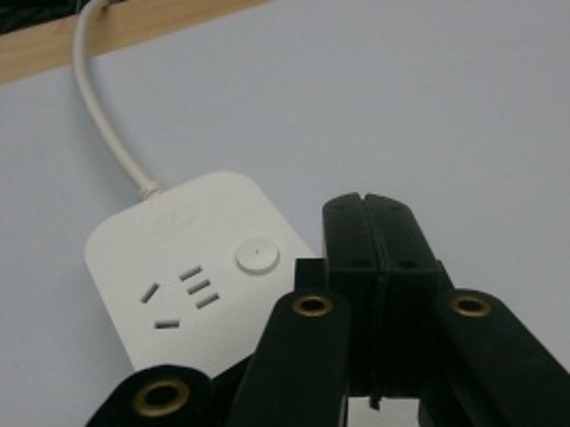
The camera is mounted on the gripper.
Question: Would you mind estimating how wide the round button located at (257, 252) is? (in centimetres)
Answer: 1.5

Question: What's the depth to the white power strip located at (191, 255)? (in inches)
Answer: 6.4

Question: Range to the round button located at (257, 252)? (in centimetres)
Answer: 15.9

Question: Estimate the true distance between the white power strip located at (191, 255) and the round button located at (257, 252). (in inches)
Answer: 0.9

